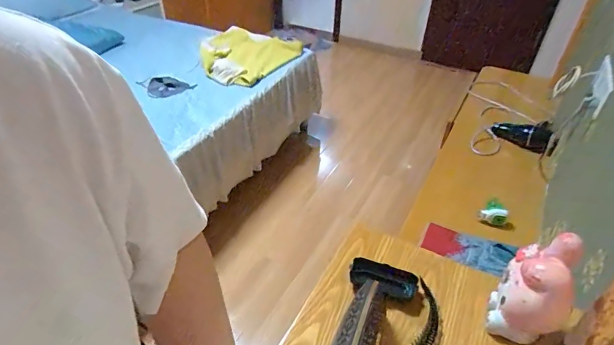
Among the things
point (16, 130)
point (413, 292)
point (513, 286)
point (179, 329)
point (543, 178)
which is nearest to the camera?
point (16, 130)

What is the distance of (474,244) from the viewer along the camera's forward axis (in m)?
0.902

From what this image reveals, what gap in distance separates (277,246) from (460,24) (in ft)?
6.433

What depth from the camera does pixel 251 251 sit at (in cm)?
177.6

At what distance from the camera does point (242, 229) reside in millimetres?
1819

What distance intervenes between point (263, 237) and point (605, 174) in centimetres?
133.3

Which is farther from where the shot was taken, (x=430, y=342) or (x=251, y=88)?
(x=251, y=88)

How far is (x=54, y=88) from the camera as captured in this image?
187 mm

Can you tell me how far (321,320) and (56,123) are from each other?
50.2 cm

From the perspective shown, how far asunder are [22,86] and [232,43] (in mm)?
2172

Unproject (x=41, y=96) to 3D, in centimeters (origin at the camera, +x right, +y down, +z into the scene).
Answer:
(-12.6, -3.6, 18.4)

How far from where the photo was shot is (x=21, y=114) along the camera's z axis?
0.583 ft

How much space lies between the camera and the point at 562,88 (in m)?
1.149

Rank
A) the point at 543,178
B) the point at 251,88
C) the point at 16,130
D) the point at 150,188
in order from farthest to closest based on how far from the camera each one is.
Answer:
the point at 251,88
the point at 543,178
the point at 150,188
the point at 16,130

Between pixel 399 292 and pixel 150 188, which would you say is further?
pixel 399 292

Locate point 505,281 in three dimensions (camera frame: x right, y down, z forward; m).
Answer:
(0.284, 0.156, 0.549)

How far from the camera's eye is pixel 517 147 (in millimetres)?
1483

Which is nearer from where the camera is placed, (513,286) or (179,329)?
(179,329)

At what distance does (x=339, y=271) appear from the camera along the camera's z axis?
0.682 metres

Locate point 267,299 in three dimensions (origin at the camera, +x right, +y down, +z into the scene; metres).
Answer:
(-0.176, 0.560, 1.678)

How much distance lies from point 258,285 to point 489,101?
53.58 inches

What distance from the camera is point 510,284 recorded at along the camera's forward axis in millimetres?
533

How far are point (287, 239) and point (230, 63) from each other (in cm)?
90.0
